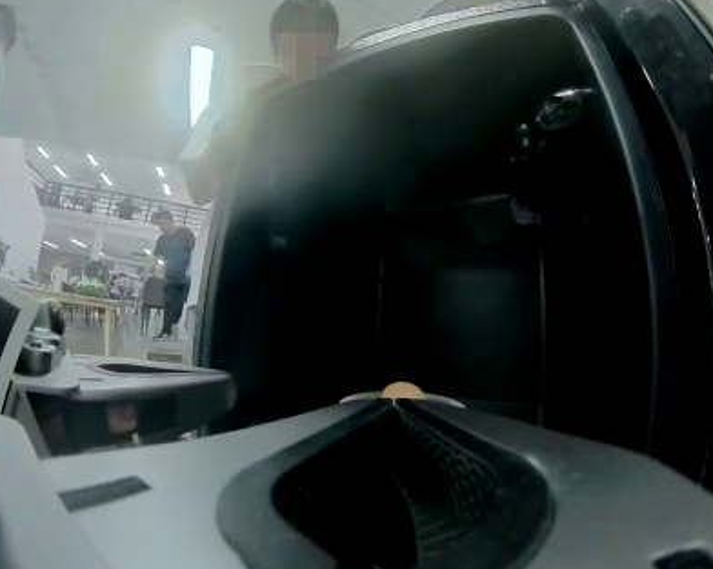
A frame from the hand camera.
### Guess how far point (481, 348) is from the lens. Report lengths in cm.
About 38.5 cm from the camera.

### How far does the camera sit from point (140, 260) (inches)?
That's 143.7 in.

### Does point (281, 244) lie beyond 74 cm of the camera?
no

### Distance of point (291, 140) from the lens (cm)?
Estimated at 30.3 cm.

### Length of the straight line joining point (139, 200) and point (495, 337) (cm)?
Close to 506.1 cm.

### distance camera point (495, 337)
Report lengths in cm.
The depth is 37.7 cm.

